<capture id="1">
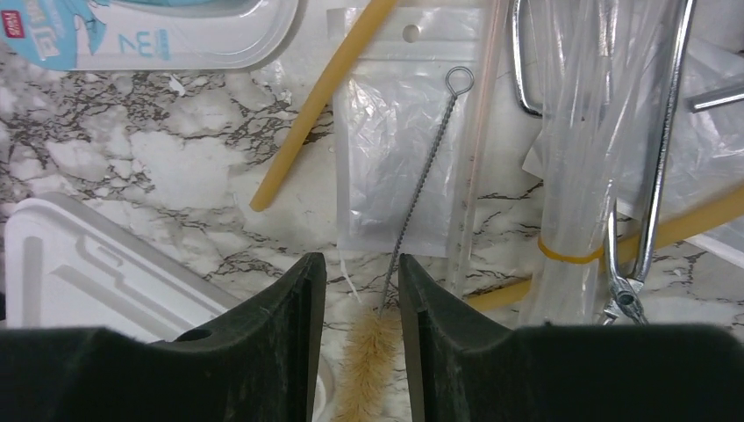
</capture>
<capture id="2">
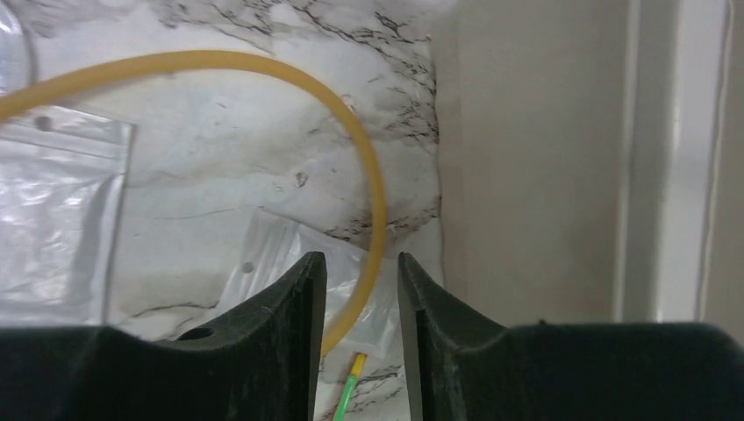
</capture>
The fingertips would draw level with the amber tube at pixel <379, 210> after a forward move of 2.2 in.
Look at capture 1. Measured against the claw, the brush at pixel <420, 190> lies right.
